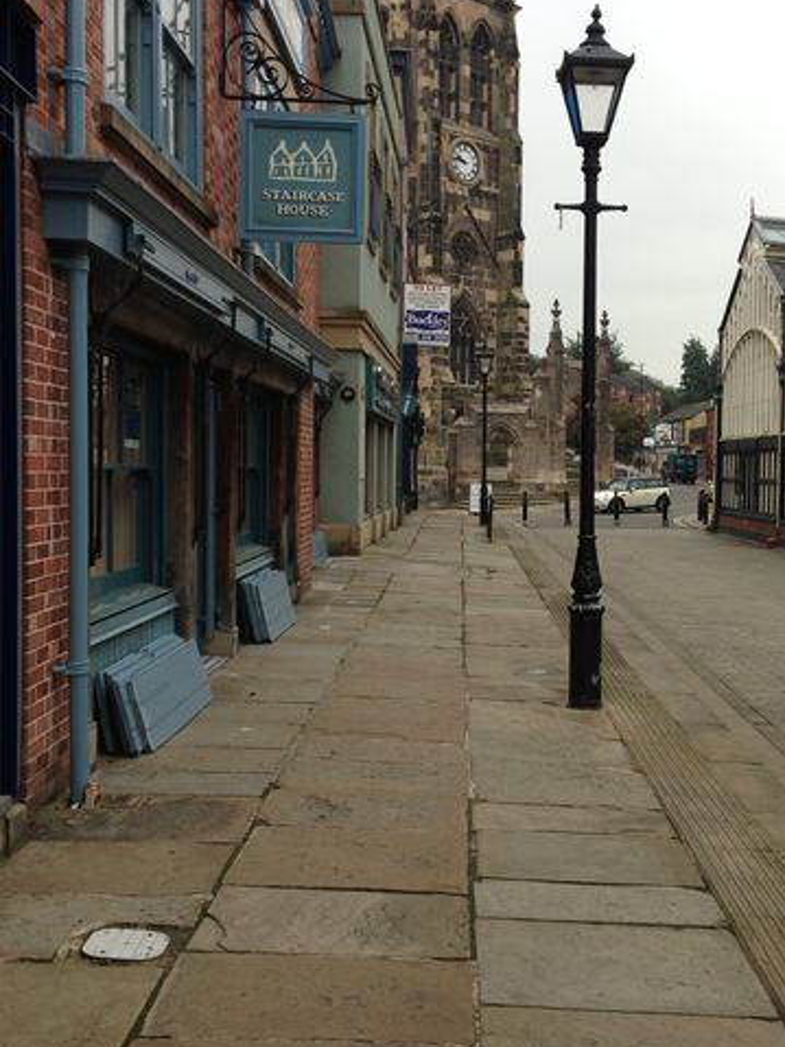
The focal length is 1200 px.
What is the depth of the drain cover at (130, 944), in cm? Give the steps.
Edges: (81, 944), (169, 944)
Real span ≈ 31.7 cm
Span in pixels = 169 − 81 = 88 px
Depth = focal length × real span ÷ span in pixels = 1200 × 31.7 ÷ 88 = 432.3 cm
